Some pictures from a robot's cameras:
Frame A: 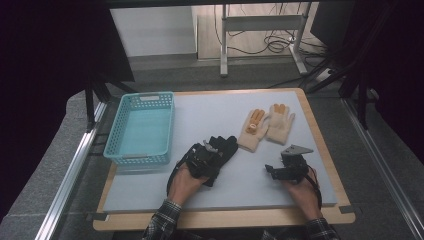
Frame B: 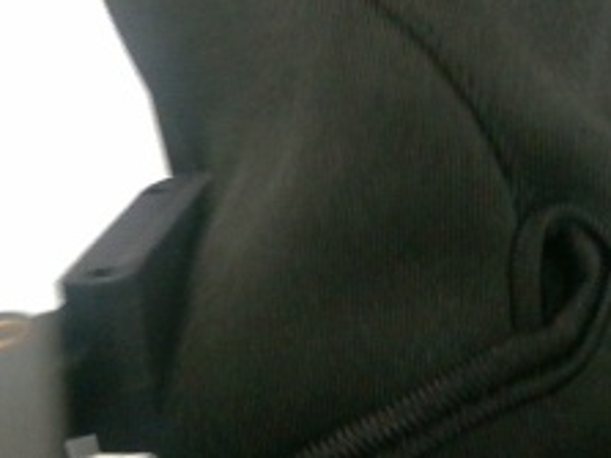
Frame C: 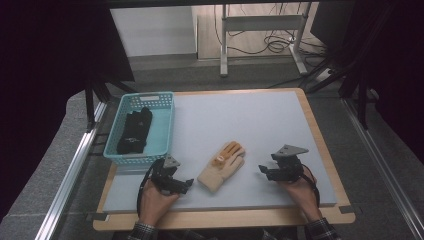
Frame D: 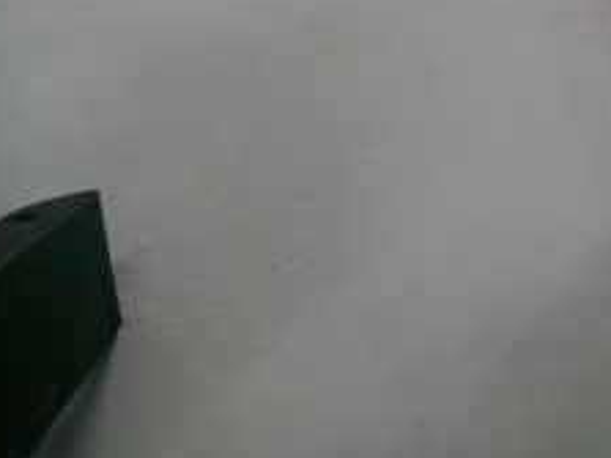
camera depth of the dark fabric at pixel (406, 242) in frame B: 0.072 m.
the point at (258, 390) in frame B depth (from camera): 0.069 m.
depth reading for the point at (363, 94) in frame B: 0.078 m.
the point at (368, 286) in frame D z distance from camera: 0.098 m.
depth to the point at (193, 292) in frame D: 0.100 m.
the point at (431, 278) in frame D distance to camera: 0.097 m.
